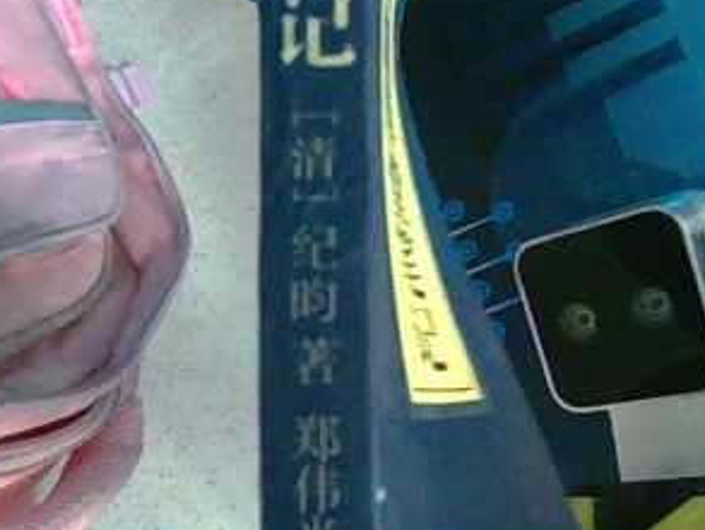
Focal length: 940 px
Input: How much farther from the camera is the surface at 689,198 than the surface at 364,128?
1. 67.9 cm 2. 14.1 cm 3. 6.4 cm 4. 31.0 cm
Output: 2
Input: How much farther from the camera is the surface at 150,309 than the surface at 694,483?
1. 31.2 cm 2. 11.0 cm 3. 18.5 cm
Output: 3
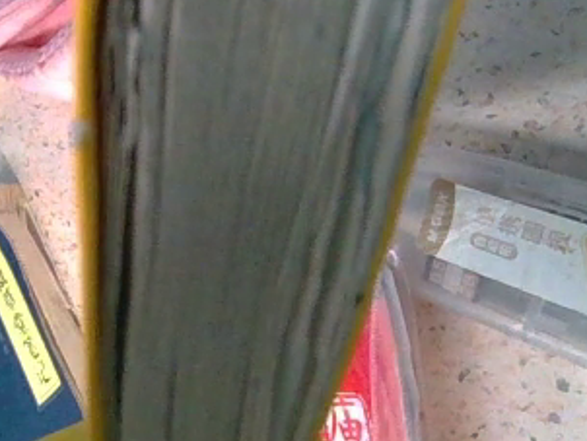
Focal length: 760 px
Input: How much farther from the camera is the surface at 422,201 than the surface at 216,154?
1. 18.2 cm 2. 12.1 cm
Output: 1
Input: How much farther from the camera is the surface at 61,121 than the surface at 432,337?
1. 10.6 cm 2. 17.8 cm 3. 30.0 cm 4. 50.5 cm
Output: 1
